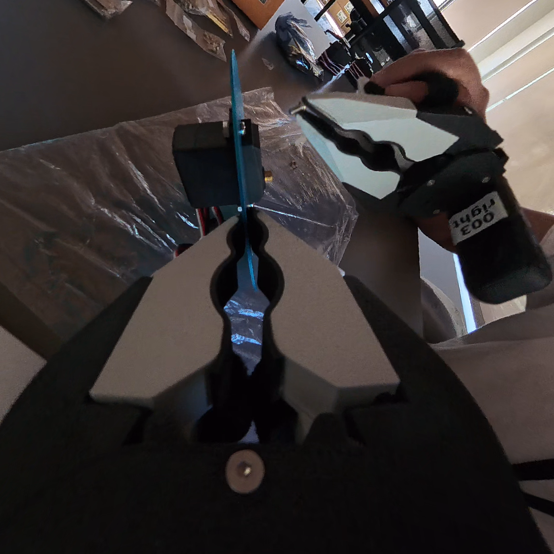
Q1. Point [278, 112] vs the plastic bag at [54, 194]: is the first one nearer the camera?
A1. No.

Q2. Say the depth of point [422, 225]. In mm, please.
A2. 468 millimetres.

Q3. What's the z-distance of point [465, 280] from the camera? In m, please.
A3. Around 0.230 metres.

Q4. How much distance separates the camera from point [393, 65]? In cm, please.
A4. That's 19.9 centimetres.

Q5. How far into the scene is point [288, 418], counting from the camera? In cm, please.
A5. That's 16.9 centimetres.

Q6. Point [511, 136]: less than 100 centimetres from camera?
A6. No.

